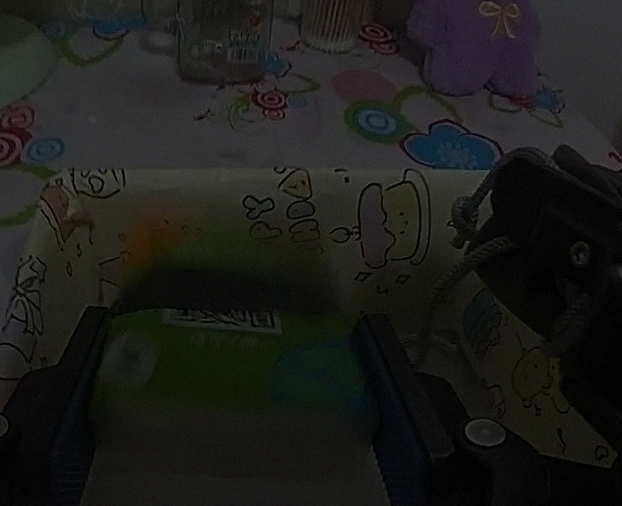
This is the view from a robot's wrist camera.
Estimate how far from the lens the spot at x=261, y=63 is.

It's about 421 mm away.

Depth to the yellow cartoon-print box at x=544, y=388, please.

207 mm or so.

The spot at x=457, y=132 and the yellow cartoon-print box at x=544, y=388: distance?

It's about 263 mm.

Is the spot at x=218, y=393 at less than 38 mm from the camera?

nope

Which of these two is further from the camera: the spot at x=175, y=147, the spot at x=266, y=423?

Looks like the spot at x=175, y=147.

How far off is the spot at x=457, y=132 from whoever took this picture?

I'd say 423 mm.

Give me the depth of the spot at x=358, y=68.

That's 473 mm.

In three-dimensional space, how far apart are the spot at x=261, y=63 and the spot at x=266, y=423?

It comes to 375 mm.

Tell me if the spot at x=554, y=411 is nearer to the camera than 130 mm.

nope

